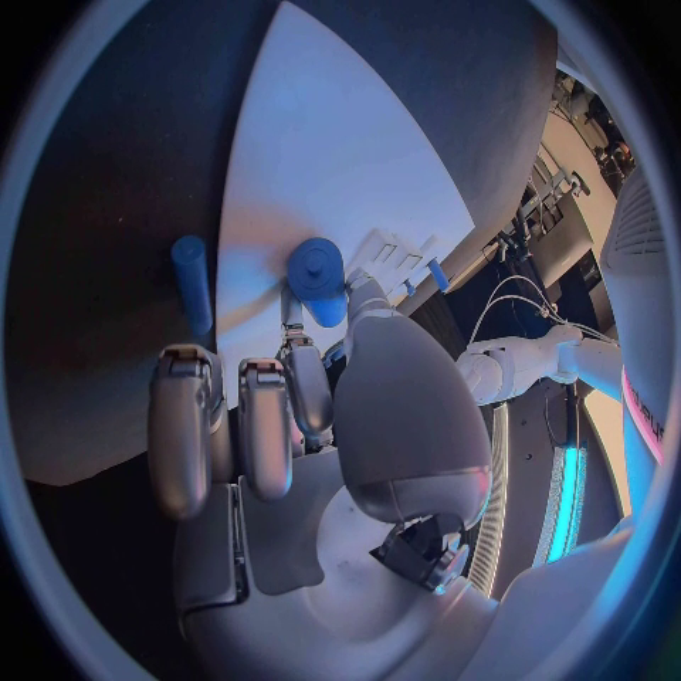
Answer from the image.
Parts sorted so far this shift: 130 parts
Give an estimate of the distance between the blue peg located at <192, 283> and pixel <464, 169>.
~22.5 centimeters
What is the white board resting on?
A dark table
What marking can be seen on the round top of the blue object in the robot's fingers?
Concentric circles
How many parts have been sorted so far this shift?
130 parts
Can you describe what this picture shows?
A grey robot hand seen from its wrist camera holds a blue cylindrical object over a white board on a dark table, with other robot parts and a glowing cyan light in the background.
